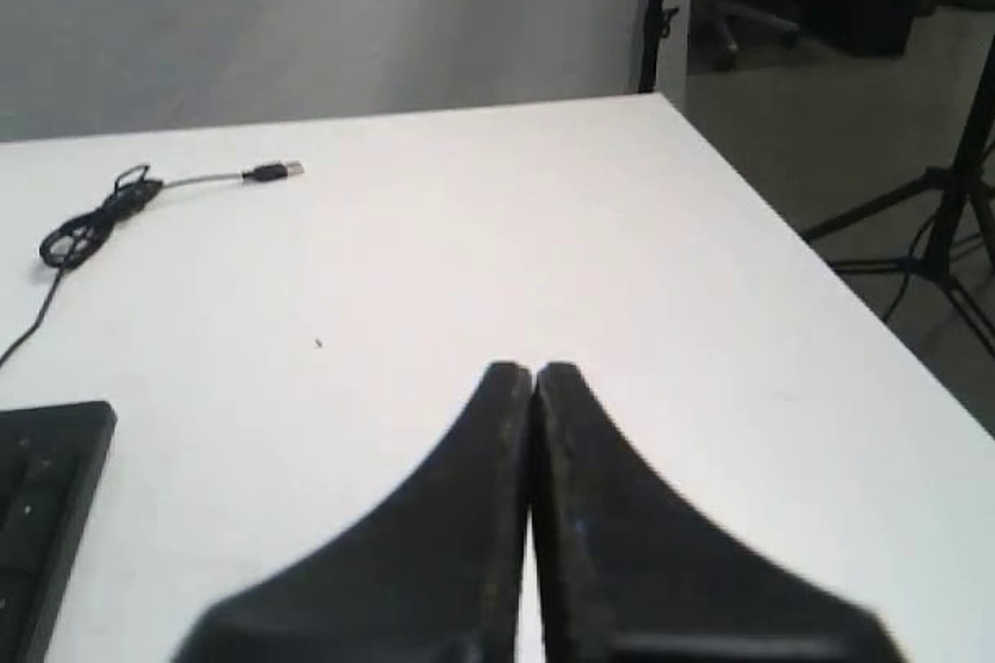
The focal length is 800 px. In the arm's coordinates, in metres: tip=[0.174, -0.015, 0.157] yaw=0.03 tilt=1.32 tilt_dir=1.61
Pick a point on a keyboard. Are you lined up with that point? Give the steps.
Keyboard: at (53, 446)
Where the gripper would land if it went straight down: below the picture
Error right in the picture ≈ -0.181 m
Error up in the picture ≈ 0.134 m
Picture right, in the arm's axes = (cos(yaw), sin(yaw)) = (cos(0.03), sin(0.03)) = (1.000, 0.030)
Picture up, in the arm's axes = (-sin(yaw), cos(yaw)) = (-0.030, 1.000)
Move = error right × picture right + error up × picture up = -0.181 × (1.000, 0.030) + 0.134 × (-0.030, 1.000) = (-0.185, 0.129) m
Target = tip + move = (0.174, -0.015) + (-0.185, 0.129) = (-0.011, 0.114) m
Distance to move = √((-0.185)² + 0.129²) = 0.226 m
Lined up (within 0.02 m)? 0.226 ≥ 0.02, so no
